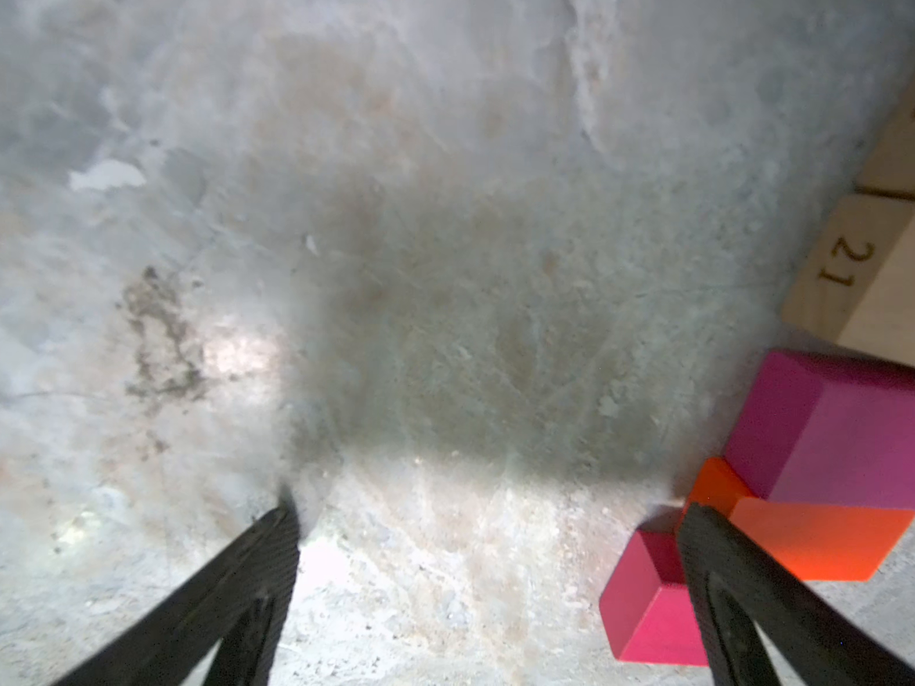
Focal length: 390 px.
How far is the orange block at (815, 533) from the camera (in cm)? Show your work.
Physical span: about 5.4 cm
Endpoints: (688, 498), (887, 553)
Span in pixels = sqrt((887 - 688)^2 + (553 - 498)^2) = 206 px
Depth = focal length * physical span / span in pixels = 390 * 5.4 / 206 = 10.2 cm
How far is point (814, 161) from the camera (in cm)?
7.8
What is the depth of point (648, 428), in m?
0.099
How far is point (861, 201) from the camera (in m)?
0.074
